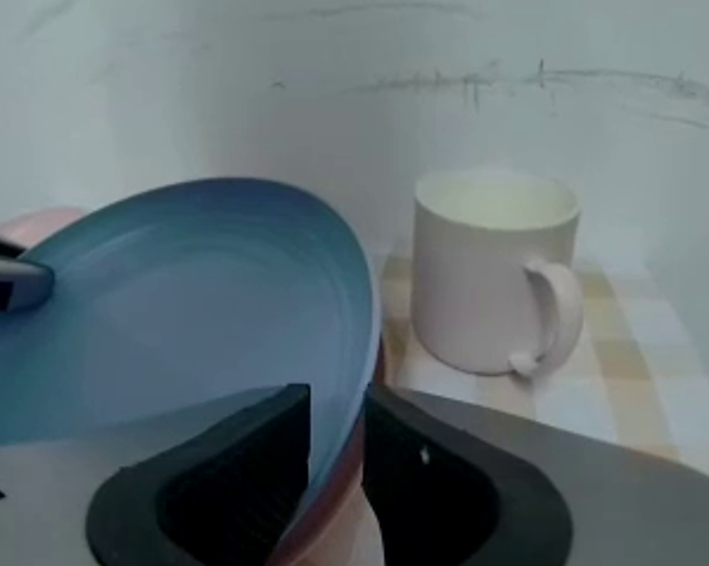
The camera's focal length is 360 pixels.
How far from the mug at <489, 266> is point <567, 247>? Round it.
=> 0.04 m.
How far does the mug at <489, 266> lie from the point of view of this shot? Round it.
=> 0.15 m.
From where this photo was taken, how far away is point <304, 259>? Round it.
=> 0.18 m.
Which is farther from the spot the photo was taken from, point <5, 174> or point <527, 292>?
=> Point <5, 174>.
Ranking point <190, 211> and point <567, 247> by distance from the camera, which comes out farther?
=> Point <190, 211>.
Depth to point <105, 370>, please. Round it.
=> 0.17 m.
